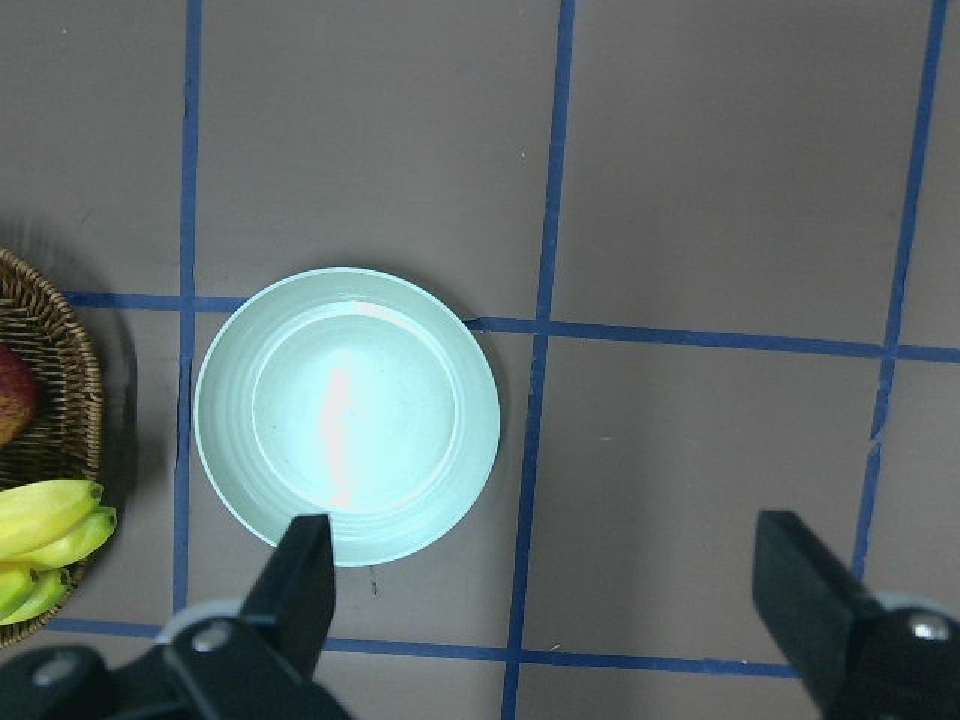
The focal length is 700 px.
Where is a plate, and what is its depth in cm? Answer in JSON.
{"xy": [345, 401], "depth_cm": 47.6}
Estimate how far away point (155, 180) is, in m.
0.463
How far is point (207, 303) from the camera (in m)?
0.474
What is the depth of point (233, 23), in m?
0.452
